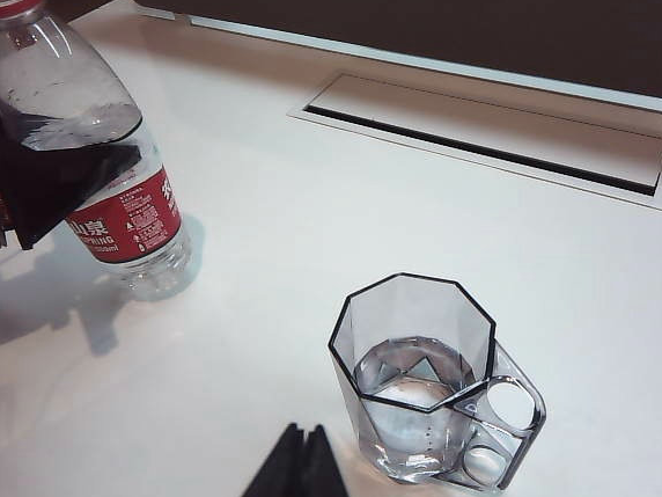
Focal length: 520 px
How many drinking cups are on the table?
Just one.
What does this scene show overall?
A clear plastic bottle with a red label and a transparent, angular cup with a handle stand on a white tabletop. A dark gripper reaches in at the left by the bottle, and the tips of another show at the bottom edge. A rectangular panel with a dark slot is set into the table near the back.
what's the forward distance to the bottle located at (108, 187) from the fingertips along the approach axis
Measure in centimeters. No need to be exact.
23 centimeters
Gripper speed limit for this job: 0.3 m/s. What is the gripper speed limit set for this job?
The gripper speed limit is 0.3 m/s.
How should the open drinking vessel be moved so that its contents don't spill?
Keep it upright and move slowly.
